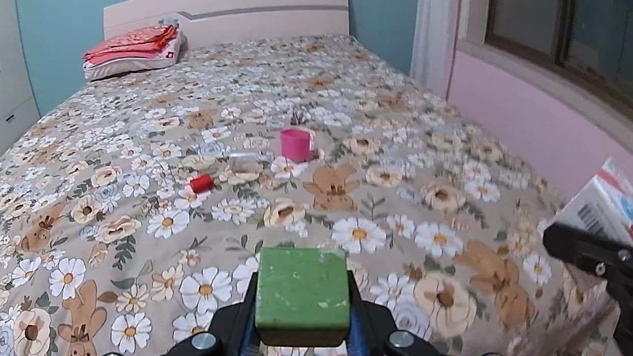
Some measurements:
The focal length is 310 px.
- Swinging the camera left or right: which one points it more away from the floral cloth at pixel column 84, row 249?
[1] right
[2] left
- [1]
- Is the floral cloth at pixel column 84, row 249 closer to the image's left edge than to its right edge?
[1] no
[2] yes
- [2]
